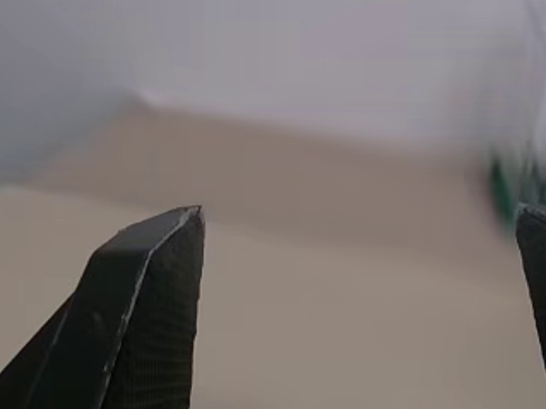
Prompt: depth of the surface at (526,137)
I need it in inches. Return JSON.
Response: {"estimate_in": 23.8}

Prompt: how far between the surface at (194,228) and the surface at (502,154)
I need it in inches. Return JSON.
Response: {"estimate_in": 22.4}

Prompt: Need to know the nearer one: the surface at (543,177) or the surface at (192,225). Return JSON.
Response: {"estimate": "surface at (192,225)"}

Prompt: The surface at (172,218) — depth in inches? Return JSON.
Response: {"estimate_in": 3.8}

